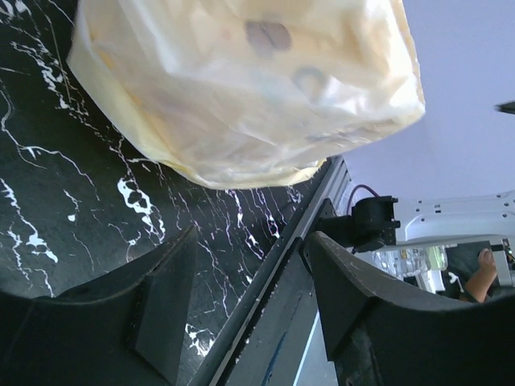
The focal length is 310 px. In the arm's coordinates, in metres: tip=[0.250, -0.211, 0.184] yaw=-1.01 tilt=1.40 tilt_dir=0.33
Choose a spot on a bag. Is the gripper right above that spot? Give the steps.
Bag: pixel (323, 60)
Going straight down, the gripper lands at: (75, 273)
Offset right in the image ≈ 0.036 m
Offset up in the image ≈ 0.127 m
Image right, in the arm's axes = (cos(yaw), sin(yaw)) = (cos(-1.01), sin(-1.01)) = (0.532, -0.847)
Image up, in the arm's axes = (-sin(yaw), cos(yaw)) = (0.847, 0.532)
Move = offset right · image right + offset up · image up = 0.036 · (0.532, -0.847) + 0.127 · (0.847, 0.532) = (0.127, 0.037) m
Goal = tip + move = (0.250, -0.211) + (0.127, 0.037) = (0.377, -0.174) m
Length of the move = √(0.127² + 0.037²) = 0.132 m
Lined up (within 0.02 m)? 0.132 ≥ 0.02, so no
